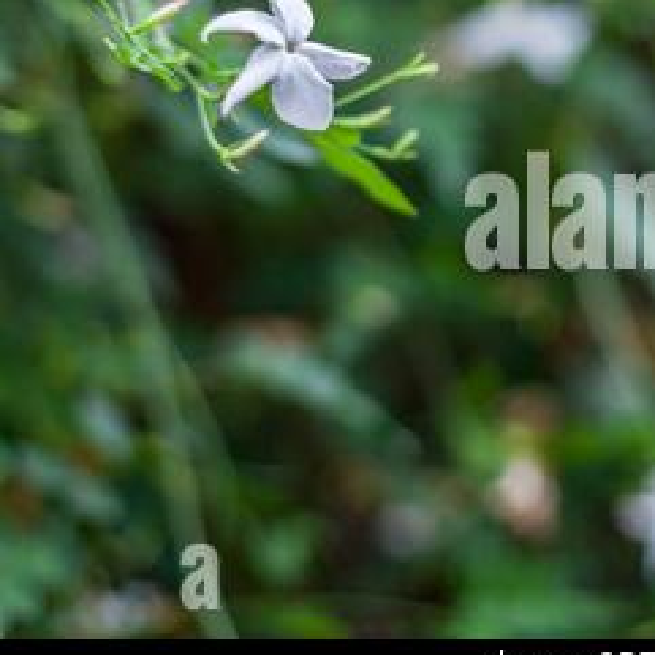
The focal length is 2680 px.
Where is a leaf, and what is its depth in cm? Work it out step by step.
Position in the image: (362, 172)
Edge pixels: (316, 137), (414, 213)
Apparent size = √((414 - 316)² + (213 - 137)²) = 124 px
Physical size ≈ 2.3 cm
Distance from the camera = focal length × physical size / apparent size = 2680 × 2.3 / 124 = 49.7 cm
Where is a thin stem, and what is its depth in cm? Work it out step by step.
Position in the image: (145, 341)
Edge pixels: (74, 101), (226, 634)
Apparent size = √((226 - 74)² + (634 - 101)²) = 554 px
Physical size ≈ 13.8 cm
Distance from the camera = focal length × physical size / apparent size = 2680 × 13.8 / 554 = 66.8 cm
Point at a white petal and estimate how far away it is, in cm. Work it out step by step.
Position in the image: (248, 25)
Edge pixels: (210, 23), (284, 33)
Apparent size = √((284 - 210)² + (33 - 23)²) = 75 px
Physical size ≈ 1.3 cm
Distance from the camera = focal length × physical size / apparent size = 2680 × 1.3 / 75 = 46.5 cm
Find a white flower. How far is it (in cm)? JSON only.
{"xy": [286, 58], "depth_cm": 48.5}
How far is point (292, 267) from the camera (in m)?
0.788
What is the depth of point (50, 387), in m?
0.645
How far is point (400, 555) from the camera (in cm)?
76.2
